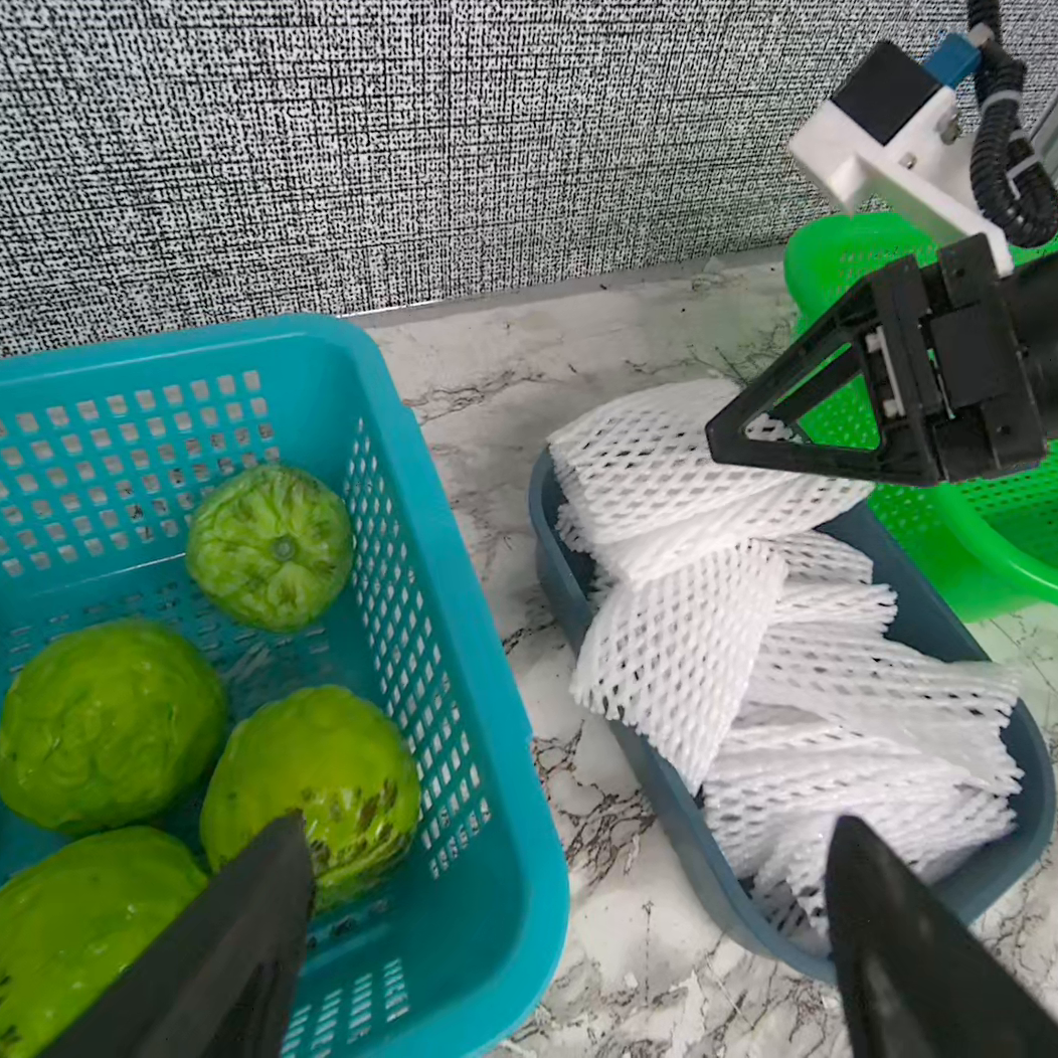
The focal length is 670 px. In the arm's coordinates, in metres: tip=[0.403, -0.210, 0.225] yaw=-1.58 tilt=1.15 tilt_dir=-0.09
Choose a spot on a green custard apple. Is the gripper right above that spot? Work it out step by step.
Green custard apple: pixel (267, 557)
Going straight down, the gripper lands at: (478, 947)
Offset right in the image ≈ -0.093 m
Offset up in the image ≈ 0.128 m
Image right, in the arm's axes = (cos(yaw), sin(yaw)) = (cos(-1.58), sin(-1.58)) = (-0.009, -1.000)
Image up, in the arm's axes = (-sin(yaw), cos(yaw)) = (1.000, -0.009)
Move = offset right · image right + offset up · image up = -0.093 · (-0.009, -1.000) + 0.128 · (1.000, -0.009) = (0.129, 0.092) m
New position = tip + move = (0.403, -0.210) + (0.129, 0.092) = (0.532, -0.118) m
Length of the move = √(0.129² + 0.092²) = 0.158 m
Lined up (within 0.02 m)? 0.158 ≥ 0.02, so no
